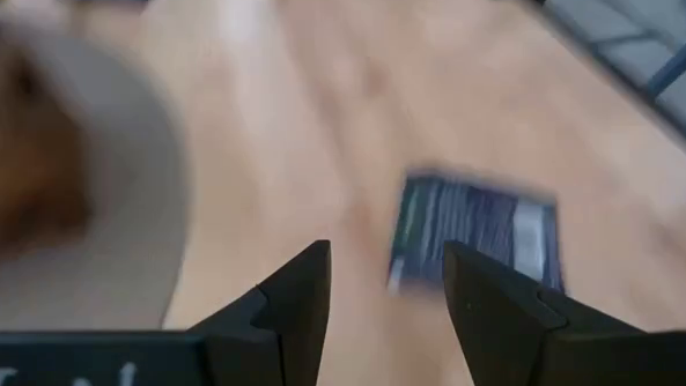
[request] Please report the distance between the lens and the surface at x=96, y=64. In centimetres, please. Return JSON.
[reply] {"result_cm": 22.6}
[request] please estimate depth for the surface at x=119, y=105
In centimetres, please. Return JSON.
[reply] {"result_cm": 20.7}
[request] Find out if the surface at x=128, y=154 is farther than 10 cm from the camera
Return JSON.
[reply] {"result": true}
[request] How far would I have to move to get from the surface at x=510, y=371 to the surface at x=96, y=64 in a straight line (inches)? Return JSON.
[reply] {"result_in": 10.3}
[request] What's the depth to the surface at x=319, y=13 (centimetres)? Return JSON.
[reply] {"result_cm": 27.2}
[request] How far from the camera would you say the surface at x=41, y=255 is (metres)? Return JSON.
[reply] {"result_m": 0.155}
